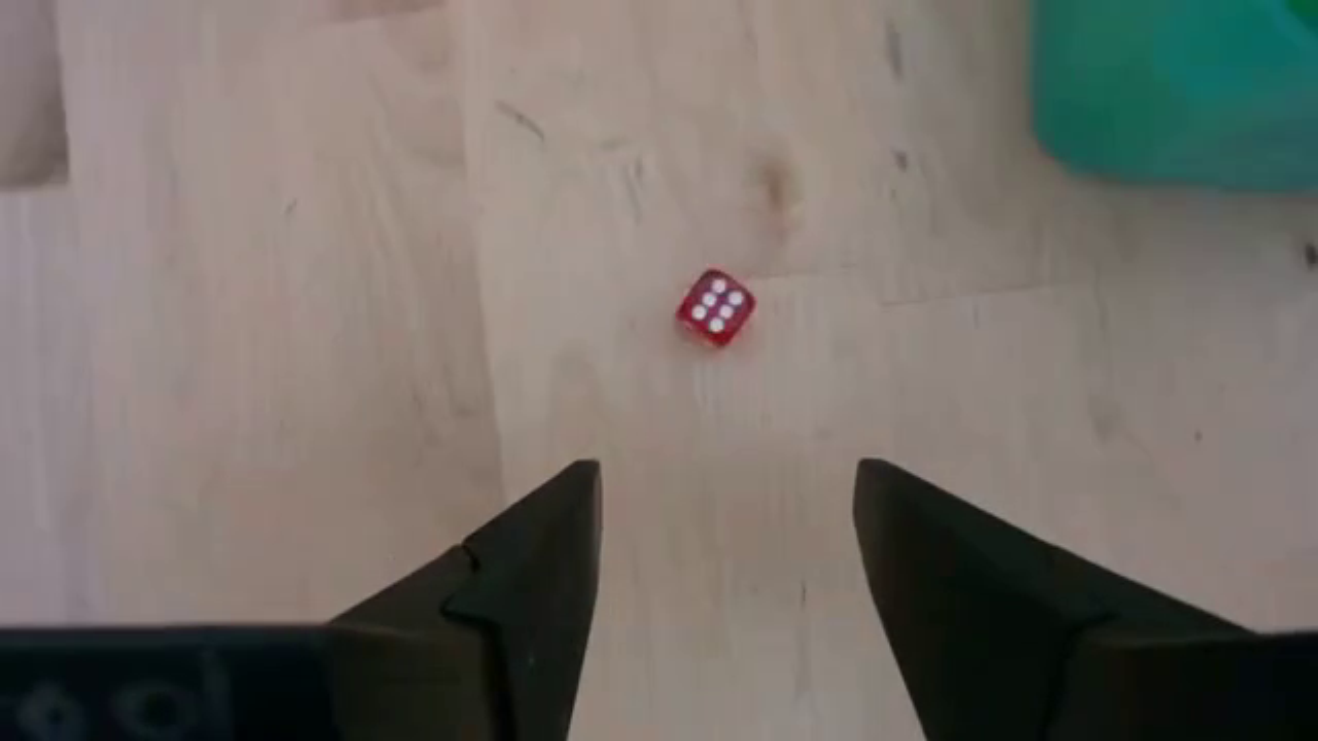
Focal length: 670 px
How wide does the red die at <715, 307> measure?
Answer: 1.5 centimetres
